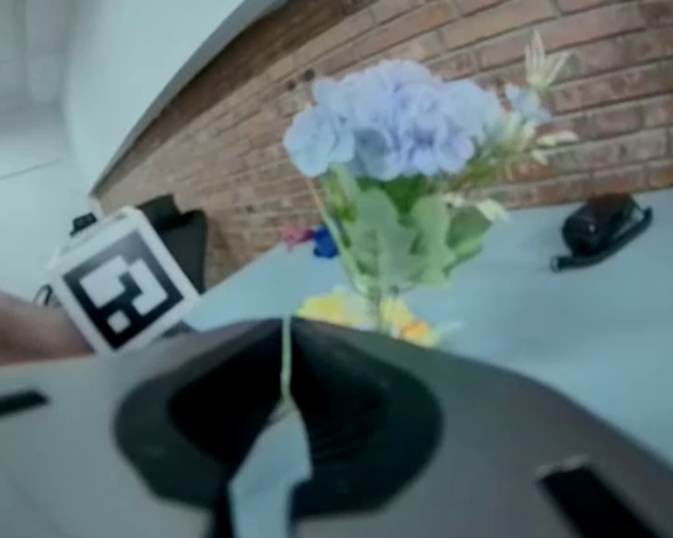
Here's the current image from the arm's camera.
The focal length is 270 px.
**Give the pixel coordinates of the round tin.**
There isn't a round tin in this view.

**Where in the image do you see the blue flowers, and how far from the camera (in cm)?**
(394, 126), 9.6 centimetres

